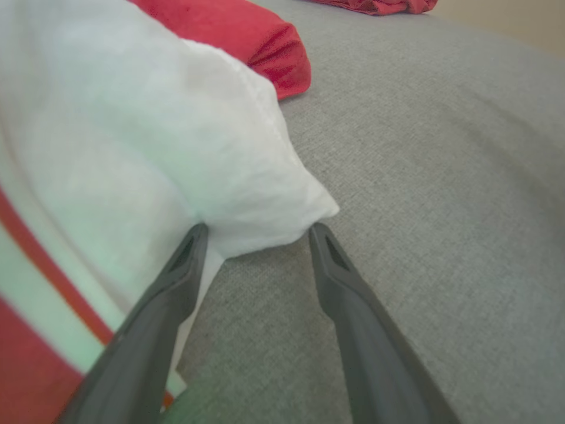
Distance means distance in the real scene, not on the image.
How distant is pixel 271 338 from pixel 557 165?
0.739 feet

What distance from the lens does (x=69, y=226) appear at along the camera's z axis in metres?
0.08

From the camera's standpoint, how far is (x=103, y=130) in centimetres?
8.7

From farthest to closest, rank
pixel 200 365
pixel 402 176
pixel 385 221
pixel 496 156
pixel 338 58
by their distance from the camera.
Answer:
pixel 338 58 → pixel 496 156 → pixel 402 176 → pixel 385 221 → pixel 200 365

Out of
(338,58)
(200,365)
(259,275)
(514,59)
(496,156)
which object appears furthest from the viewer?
(514,59)

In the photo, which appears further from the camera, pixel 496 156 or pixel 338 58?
pixel 338 58

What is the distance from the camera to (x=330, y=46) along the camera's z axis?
258mm

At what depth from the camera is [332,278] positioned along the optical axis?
0.09 meters

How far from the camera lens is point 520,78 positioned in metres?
0.29

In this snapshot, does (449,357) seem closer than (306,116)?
Yes

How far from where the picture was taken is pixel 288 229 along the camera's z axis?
0.350ft

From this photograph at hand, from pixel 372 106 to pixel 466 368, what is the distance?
6.24 inches

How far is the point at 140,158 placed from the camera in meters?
0.09

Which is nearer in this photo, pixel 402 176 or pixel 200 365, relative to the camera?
pixel 200 365

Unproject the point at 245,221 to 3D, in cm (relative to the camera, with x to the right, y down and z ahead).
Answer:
(-1.3, 0.3, 10.2)

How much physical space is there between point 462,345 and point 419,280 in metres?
0.03

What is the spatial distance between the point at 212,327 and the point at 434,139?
0.17 m

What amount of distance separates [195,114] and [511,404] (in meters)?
0.14

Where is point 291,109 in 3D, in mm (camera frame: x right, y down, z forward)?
(5, -63, 179)

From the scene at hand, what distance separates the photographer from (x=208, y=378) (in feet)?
0.27

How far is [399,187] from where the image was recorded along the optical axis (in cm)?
15.4

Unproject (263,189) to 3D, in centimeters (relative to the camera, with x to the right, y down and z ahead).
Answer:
(-0.7, -0.8, 9.7)
